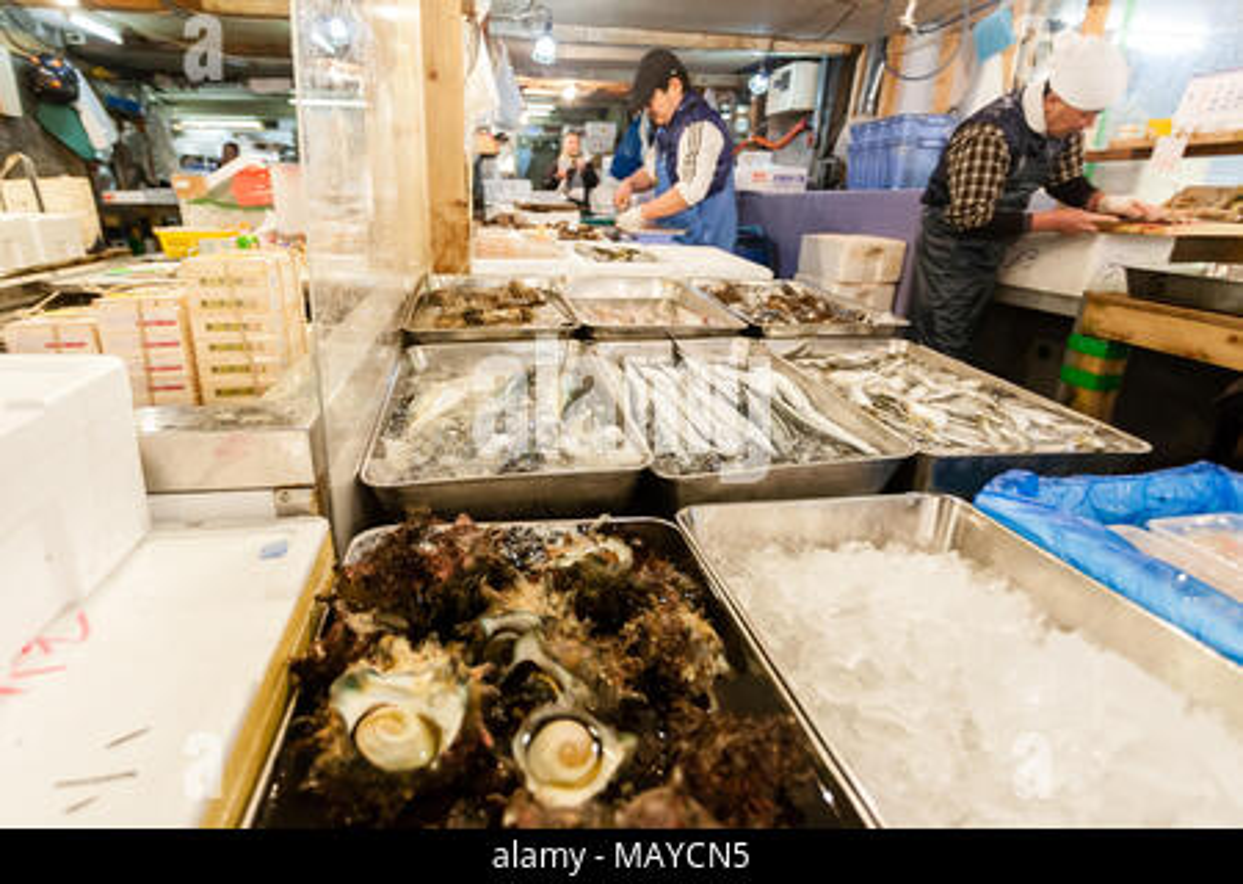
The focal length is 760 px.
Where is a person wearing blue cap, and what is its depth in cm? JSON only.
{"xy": [680, 158], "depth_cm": 276.8}
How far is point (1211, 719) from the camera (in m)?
0.726
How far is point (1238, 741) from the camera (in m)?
0.708
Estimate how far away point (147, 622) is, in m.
0.675
